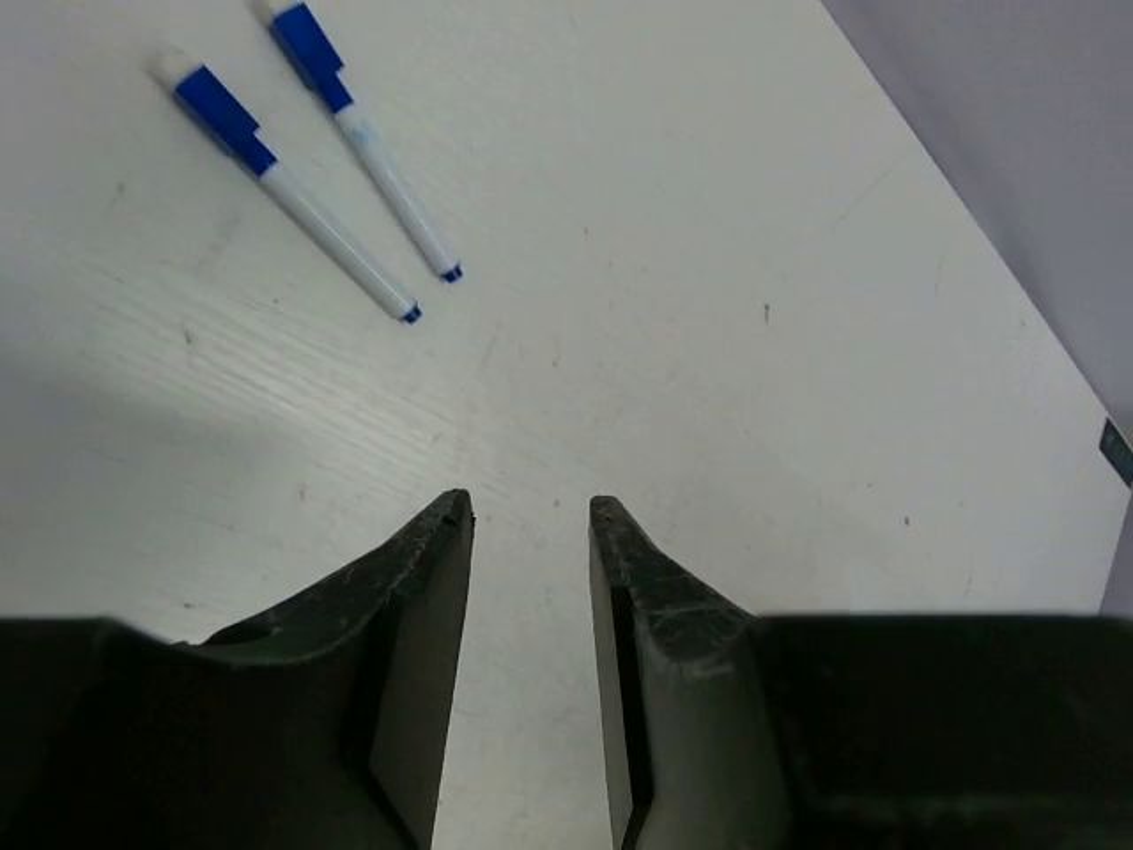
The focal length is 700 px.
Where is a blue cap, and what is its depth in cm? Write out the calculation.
Pixel: (296, 30)
Edges: (296, 70), (332, 47)
Size in pixels = sqrt((332 - 296)^2 + (70 - 47)^2) = 43 px
Real size ≈ 1.4 cm
Distance = focal length * real size / size in pixels = 700 * 1.4 / 43 = 22.8 cm
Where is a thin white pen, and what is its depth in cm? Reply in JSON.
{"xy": [195, 87], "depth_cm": 21.1}
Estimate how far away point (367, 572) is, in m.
0.10
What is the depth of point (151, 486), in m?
0.23
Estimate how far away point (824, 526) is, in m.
0.43
